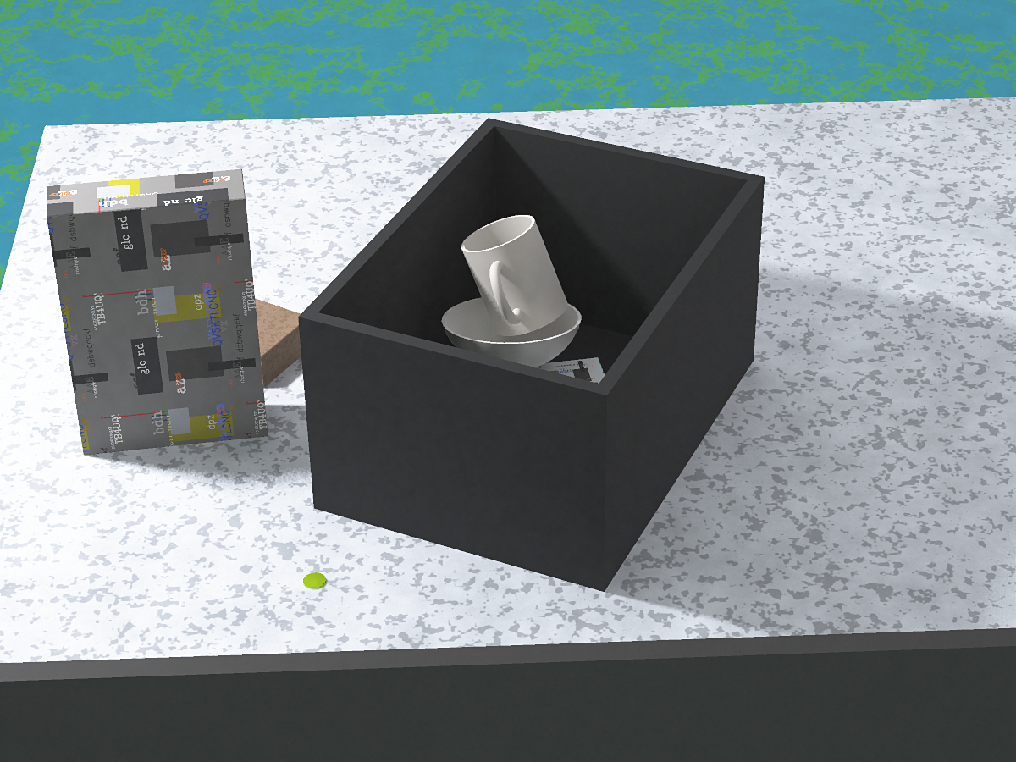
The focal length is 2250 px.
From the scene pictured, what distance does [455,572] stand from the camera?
2.065 meters

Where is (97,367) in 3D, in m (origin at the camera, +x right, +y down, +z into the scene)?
(-0.394, -0.013, 2.161)

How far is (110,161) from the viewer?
2691mm

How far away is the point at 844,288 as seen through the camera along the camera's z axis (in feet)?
8.015

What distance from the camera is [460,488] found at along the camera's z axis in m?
2.047

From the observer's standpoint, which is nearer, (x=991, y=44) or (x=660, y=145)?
(x=660, y=145)

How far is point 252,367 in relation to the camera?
7.180ft

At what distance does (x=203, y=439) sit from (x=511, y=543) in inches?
14.23

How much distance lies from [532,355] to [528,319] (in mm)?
46

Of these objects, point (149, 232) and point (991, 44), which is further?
point (991, 44)

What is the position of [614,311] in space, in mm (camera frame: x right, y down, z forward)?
(112, -73, 2361)

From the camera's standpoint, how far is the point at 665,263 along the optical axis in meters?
2.299

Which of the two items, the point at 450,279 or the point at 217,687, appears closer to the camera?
the point at 217,687

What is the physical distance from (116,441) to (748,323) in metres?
0.643

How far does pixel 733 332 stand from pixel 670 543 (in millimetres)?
256

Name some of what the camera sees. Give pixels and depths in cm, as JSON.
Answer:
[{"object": "mug", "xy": [515, 275], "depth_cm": 216.2}, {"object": "coin", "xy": [314, 580], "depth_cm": 205.6}]

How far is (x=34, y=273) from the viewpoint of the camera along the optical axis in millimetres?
2490

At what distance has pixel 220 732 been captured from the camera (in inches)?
66.87
